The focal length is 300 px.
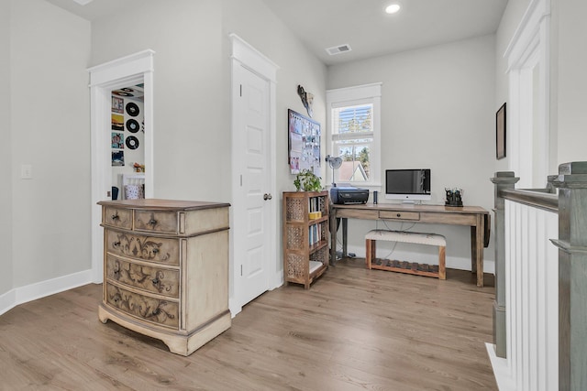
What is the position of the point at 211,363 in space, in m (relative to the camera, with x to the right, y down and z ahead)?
(-0.47, 0.97, 1.74)

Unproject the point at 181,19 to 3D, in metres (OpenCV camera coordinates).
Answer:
(-0.94, -1.47, 2.51)

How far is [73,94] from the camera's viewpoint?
9.96ft

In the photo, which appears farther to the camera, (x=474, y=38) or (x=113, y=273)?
(x=474, y=38)

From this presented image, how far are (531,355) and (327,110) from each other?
383cm

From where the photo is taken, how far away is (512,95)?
2.80 metres

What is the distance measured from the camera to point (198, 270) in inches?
75.3

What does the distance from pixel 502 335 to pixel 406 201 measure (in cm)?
233

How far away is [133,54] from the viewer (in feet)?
9.11

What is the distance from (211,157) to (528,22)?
2.58 metres

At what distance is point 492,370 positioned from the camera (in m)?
1.66

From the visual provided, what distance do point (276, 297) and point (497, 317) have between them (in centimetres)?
173

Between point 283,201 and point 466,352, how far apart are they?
6.34 feet

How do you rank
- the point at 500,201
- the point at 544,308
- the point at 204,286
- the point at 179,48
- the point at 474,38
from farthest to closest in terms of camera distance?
the point at 474,38 > the point at 179,48 > the point at 204,286 > the point at 500,201 > the point at 544,308

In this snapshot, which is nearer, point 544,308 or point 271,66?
point 544,308

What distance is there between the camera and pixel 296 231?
10.1ft

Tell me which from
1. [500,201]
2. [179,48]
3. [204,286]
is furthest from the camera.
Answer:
[179,48]

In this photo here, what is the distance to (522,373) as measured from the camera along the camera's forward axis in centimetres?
125

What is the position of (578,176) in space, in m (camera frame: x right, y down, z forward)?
(0.58, -0.04, 0.61)

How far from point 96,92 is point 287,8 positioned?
7.01ft

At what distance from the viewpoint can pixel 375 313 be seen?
95.2 inches

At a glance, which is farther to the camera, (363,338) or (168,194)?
(168,194)

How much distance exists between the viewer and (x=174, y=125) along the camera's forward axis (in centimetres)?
257
